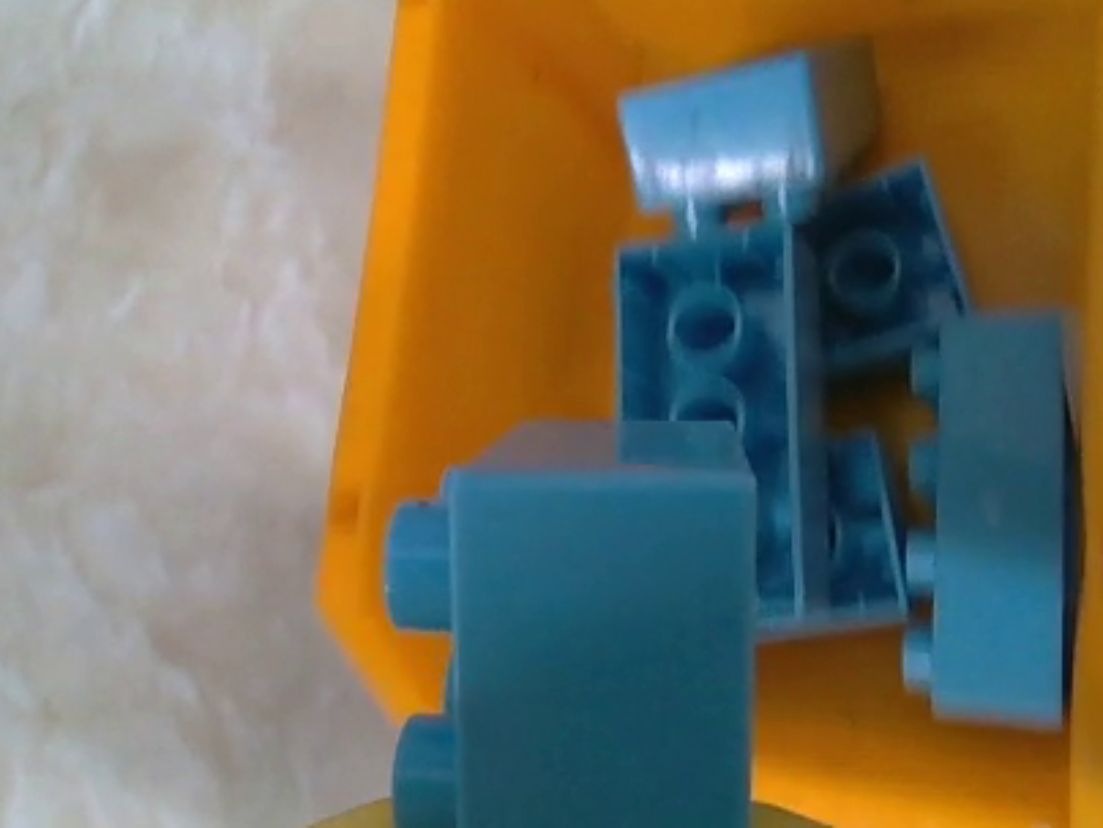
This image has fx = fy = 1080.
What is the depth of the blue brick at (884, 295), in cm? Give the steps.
Real size ≈ 3.4 cm
Endpoints: (851, 190), (905, 360)
Size in the image = √((905 − 851)² + (360 − 190)²) = 178 px
Distance from the camera = focal length × real size / size in the image = 1080 × 3.4 / 178 = 20.6 cm
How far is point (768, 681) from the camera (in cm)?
21.0
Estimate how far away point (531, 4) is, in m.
0.206
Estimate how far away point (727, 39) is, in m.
0.236
